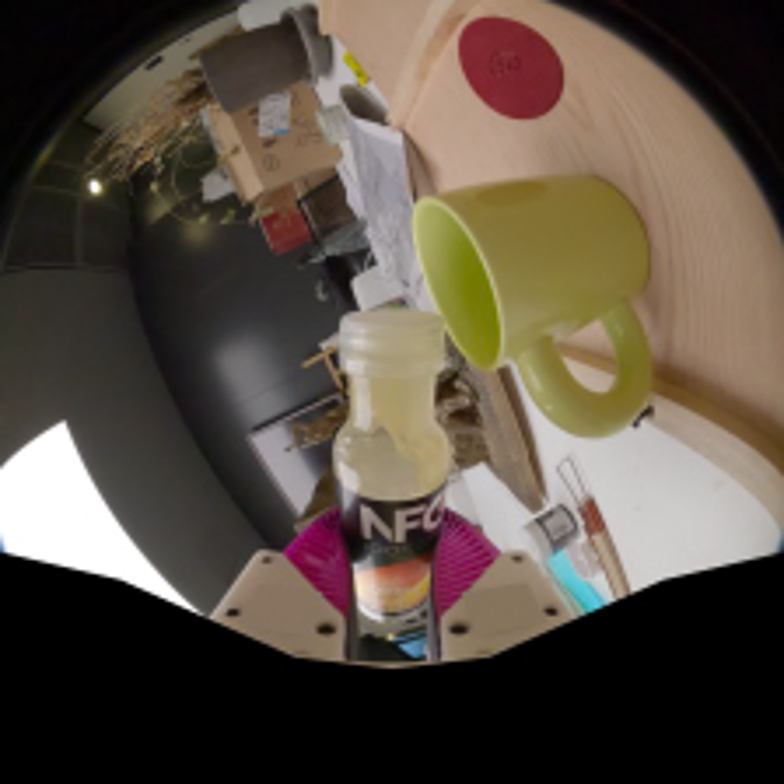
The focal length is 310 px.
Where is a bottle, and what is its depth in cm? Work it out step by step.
Position in the image: (390, 456)
Edge pixels: (337, 474), (446, 474)
Size in pixels = 446 - 337 = 109 px
Actual size ≈ 3.9 cm
Depth = focal length × actual size / size in pixels = 310 × 3.9 / 109 = 11.1 cm
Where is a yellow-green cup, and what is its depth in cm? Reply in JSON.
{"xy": [512, 271], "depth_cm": 8.2}
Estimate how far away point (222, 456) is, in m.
2.465
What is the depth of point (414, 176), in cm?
27.1
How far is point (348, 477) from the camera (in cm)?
10.7
